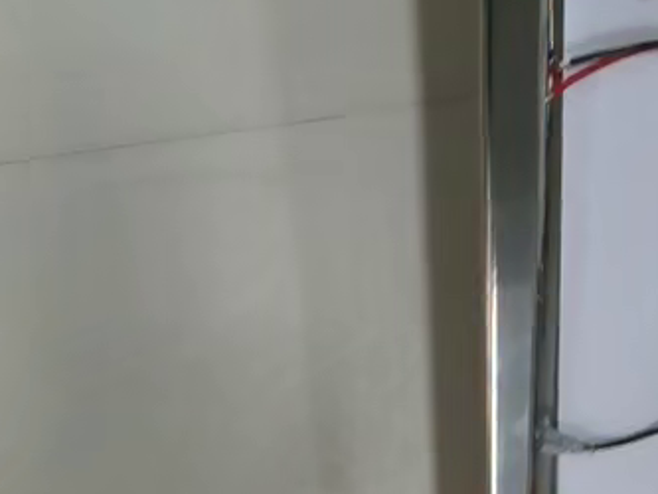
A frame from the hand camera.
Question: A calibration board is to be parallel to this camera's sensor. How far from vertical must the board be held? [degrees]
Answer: 61 degrees.

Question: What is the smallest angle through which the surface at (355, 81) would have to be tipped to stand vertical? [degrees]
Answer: 90 degrees.

